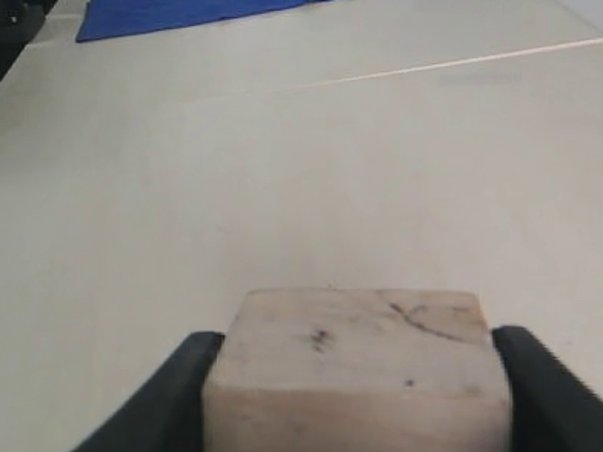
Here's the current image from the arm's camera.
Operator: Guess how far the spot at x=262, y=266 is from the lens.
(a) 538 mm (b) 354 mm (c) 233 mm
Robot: (a)
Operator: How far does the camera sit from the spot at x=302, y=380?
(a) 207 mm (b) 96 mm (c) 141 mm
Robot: (b)
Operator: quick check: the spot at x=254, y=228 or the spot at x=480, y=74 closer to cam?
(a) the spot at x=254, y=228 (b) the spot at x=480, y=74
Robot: (a)
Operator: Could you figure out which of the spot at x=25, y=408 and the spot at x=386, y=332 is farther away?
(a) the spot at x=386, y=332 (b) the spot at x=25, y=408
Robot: (b)
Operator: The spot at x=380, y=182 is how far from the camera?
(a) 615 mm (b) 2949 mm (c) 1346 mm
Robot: (a)
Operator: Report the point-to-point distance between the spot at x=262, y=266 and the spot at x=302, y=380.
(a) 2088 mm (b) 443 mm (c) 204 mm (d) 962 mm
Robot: (b)
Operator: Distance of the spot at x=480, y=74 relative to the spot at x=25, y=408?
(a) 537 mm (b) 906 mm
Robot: (a)
